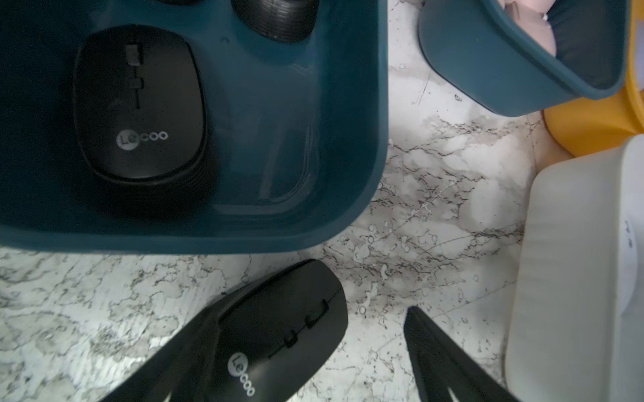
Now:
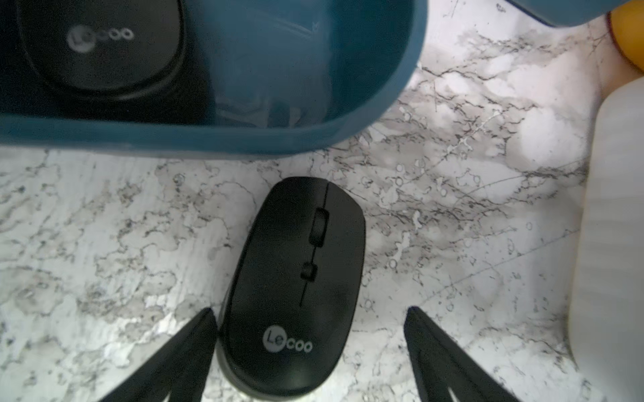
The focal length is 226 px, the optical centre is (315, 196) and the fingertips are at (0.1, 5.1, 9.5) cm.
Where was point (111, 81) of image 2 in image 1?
[146, 170]
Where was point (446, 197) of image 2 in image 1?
[409, 253]
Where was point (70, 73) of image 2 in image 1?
[116, 164]
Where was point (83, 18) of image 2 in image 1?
[130, 124]
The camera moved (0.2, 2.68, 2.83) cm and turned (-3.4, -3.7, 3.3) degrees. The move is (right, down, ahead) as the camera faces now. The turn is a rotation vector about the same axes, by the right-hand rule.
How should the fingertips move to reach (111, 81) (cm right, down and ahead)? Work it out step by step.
Match in image 1: (146, 170)
Lens distortion: small
With the camera's turn undone = (146, 170) rotated by (3.4, 3.7, -3.3) degrees = (165, 167)
Disparity in y = 167 − 81 = 86 px
Pixels from centre = 167 − 196 = -29 px
Depth = (focal length × move down − pixels from centre × move ahead) / disparity = (226 × 2.68 − (-29) × 2.83) / 86 = (605.68 − (-82.07)) / 86 = 687.75 / 86 = 8.0 cm
Right of the camera ≈ -7.2 cm
Down from the camera ≈ -3.8 cm
From the fingertips = (right, down, depth) − fingertips = (-7.2, -3.8, 8.0) − (0.1, 5.1, 9.5) = (-7.3, -8.9, -1.5) cm
If I closed now, would that point be between the fingertips? no
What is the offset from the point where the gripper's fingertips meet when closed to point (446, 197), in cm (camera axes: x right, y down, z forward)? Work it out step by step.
Match in image 1: (409, 253)
Lens distortion: small, but non-square pixels can throw off triangulation
Depth ≈ 15.0 cm
Right of the camera = (x − centre x) × depth / focal length = (446 − 315) × 15.0 / 226 = 8.7 cm
Down from the camera = (y − centre y) × depth / focal length = (197 − 196) × 15.0 / 226 = 0.1 cm
From the fingertips = (right, down, depth) − fingertips = (8.7, 0.1, 15.0) − (0.1, 5.1, 9.5) = (8.6, -5.0, 5.5) cm
If I closed now, would that point be between the fingertips? no
